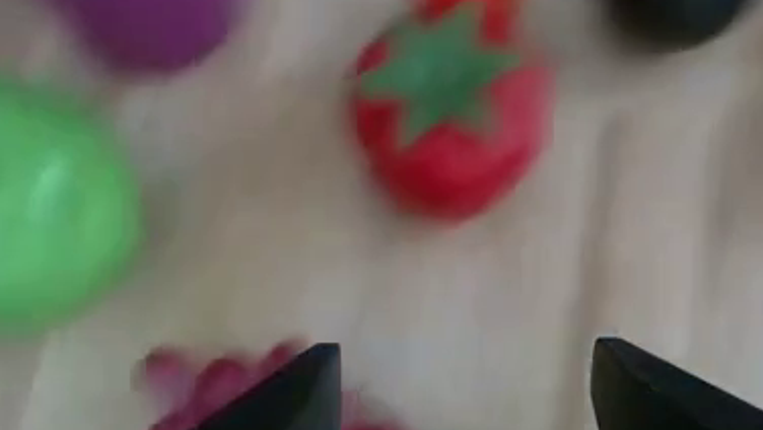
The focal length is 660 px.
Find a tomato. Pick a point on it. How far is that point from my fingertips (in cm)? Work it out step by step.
Where the fingertips would meet: pixel (483, 378), depth ≈ 10.9 cm
Tomato: pixel (451, 149), depth ≈ 18.4 cm
Forward = object depth − fingertip depth = 18.4 − 10.9 = 7.5 cm
Right of the fingertips ≈ -0.2 cm
Down from the fingertips ≈ -5.1 cm
Total distance = √(forward² + right² + down²) = √(7.5² + (-0.2)² + (-5.1)²) = 9.1 cm
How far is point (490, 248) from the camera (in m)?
0.237
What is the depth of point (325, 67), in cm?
25.3
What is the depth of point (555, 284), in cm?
23.3
